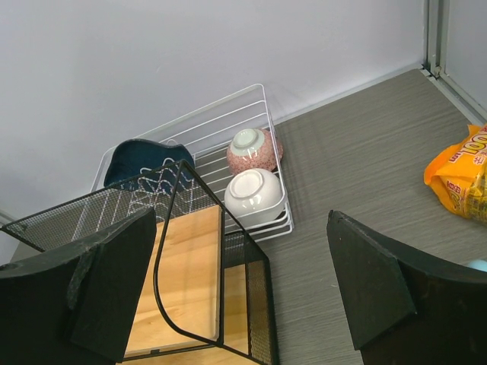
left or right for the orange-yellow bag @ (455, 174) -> Right, no doubt.
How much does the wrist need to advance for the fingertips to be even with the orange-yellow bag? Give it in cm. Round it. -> 16 centimeters in the pointing direction.
